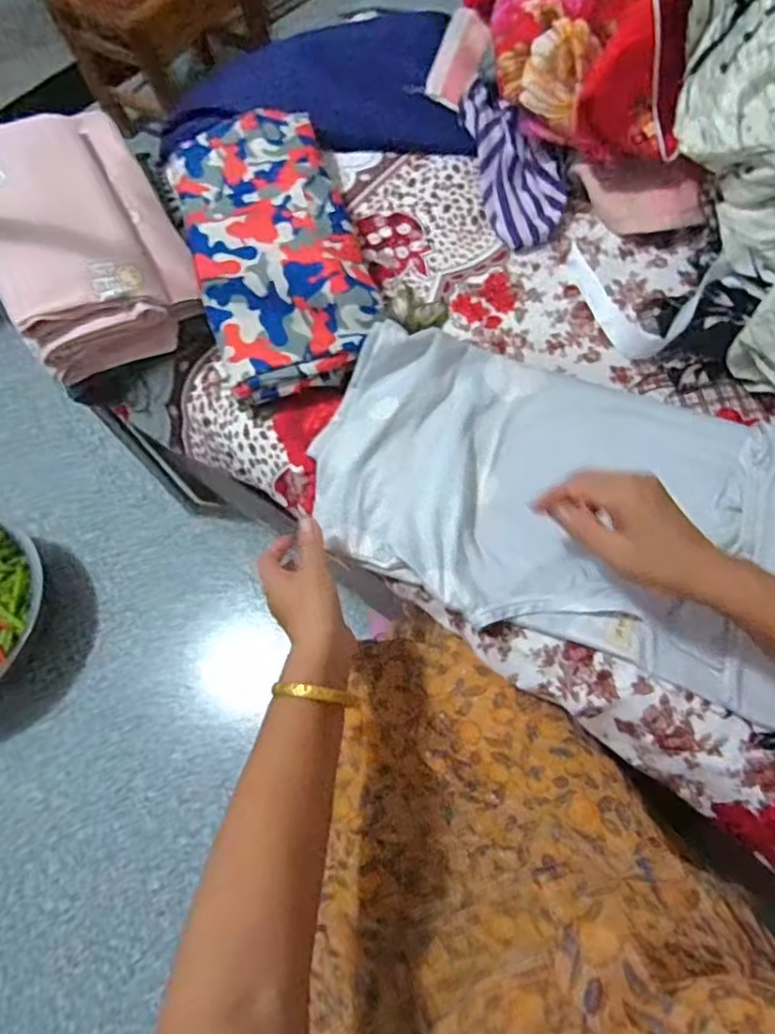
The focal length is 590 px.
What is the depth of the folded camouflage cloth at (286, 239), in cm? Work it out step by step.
Edges: (226, 120), (325, 386)
Real size ≈ 27.7 cm
Apparent size = sqrt((325 - 226)^2 + (386 - 120)^2) = 284 px
Depth = focal length * real size / apparent size = 590 * 27.7 / 284 = 57.5 cm
